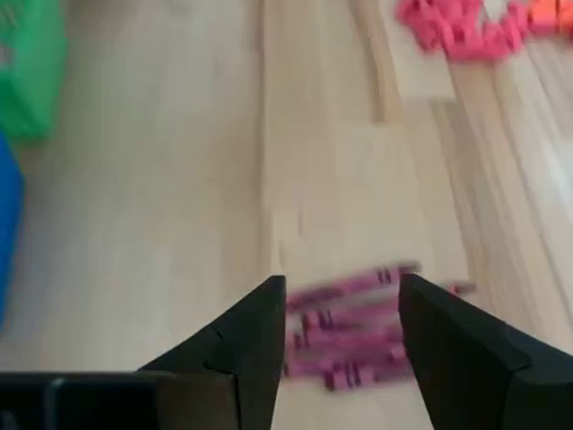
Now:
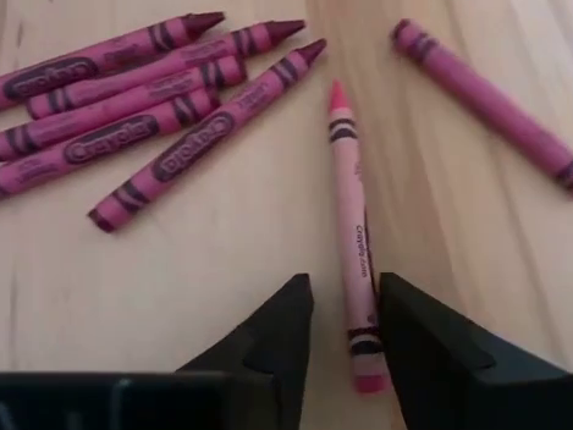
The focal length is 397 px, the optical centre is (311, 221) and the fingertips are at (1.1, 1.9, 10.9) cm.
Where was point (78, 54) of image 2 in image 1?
[335, 287]
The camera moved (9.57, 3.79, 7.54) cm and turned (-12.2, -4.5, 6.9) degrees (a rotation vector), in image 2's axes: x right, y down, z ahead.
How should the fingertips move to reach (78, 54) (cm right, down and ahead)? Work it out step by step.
In image 1: (335, 287)
Lens distortion: small
With the camera's turn undone = (335, 287) rotated by (12.2, 4.5, -6.9) degrees = (369, 197)
Shift in x = 369 − 78 = 291 px
Pixels from centre = 369 − 311 = 58 px
Depth = (focal length × move right − pixels from centre × move ahead) ÷ shift = (397 × 9.57 − 58 × 7.54) ÷ 291 = (3799.29 − 437.32) ÷ 291 = 3361.97 ÷ 291 = 11.6 cm
Right of the camera = (x − centre x) × depth ÷ focal length = (78 − 311) × 11.6 ÷ 397 = -6.8 cm
Down from the camera = (y − centre y) × depth ÷ focal length = (54 − 221) × 11.6 ÷ 397 = -4.9 cm
Offset = (right, down, depth) − fingertips = (-6.8, -4.9, 11.6) − (1.1, 1.9, 10.9) = (-7.9, -6.8, 0.7) cm
Is that point where the fingertips would close? no
